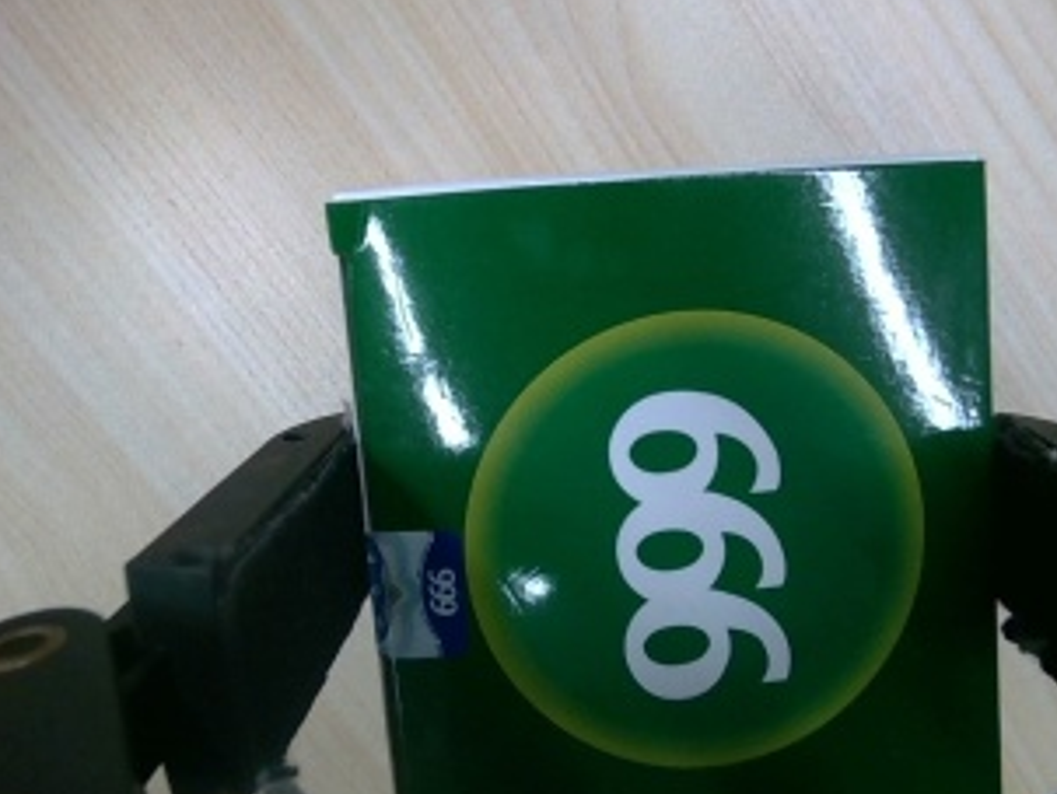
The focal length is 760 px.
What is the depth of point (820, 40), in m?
0.159
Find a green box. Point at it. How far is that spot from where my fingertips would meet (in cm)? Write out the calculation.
Where the fingertips would meet: pixel (668, 442), depth ≈ 11.2 cm
Green box: pixel (673, 355), depth ≈ 7.9 cm
Forward = object depth - fingertip depth = 7.9 - 11.2 = -3.3 cm
Right of the fingertips ≈ -0.2 cm
Down from the fingertips ≈ -1.1 cm
Total distance = sqrt(forward^2 + right^2 + down^2) = sqrt((-3.3)^2 + (-0.2)^2 + (-1.1)^2) = 3.5 cm
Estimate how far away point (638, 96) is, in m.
0.158
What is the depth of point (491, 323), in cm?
7.9
